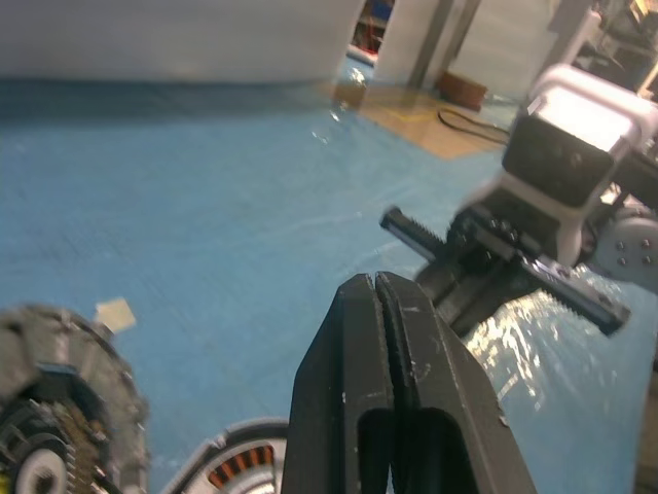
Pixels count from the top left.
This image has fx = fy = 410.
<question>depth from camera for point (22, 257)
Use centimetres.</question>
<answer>~27.2 centimetres.</answer>
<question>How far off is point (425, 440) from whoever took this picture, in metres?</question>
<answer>~0.062 metres.</answer>
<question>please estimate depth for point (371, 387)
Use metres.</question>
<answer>~0.063 metres.</answer>
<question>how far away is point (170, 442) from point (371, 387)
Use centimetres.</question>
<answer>~17.7 centimetres.</answer>
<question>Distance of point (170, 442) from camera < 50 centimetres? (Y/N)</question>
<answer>Y.</answer>
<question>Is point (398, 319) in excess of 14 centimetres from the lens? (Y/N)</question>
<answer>N.</answer>
